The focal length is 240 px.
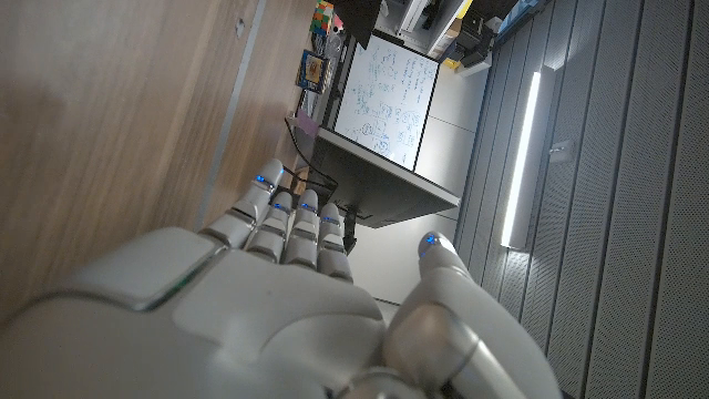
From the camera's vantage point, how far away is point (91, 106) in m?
0.115

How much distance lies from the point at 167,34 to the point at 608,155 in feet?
6.406

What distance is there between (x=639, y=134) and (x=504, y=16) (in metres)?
1.563

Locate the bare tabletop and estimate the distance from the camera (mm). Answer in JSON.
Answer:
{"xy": [111, 122], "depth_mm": 127}

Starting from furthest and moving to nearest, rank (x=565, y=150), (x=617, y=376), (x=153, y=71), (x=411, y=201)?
(x=565, y=150) > (x=617, y=376) > (x=411, y=201) > (x=153, y=71)

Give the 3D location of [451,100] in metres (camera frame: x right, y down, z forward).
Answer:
(1.050, -1.003, 2.533)

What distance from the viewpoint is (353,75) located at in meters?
2.044

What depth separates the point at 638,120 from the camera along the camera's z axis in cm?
126.0

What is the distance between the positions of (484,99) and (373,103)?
1.342 m

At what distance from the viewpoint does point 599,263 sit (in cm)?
126.0

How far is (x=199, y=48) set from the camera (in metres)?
0.183

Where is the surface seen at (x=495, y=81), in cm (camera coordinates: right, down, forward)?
(148.6, -116.5, 249.7)

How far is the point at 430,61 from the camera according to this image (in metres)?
2.125

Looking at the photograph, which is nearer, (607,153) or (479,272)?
(607,153)

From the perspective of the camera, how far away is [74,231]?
12.2 cm

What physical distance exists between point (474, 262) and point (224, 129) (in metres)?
2.269

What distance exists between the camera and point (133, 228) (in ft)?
0.535

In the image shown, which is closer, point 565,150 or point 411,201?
point 411,201
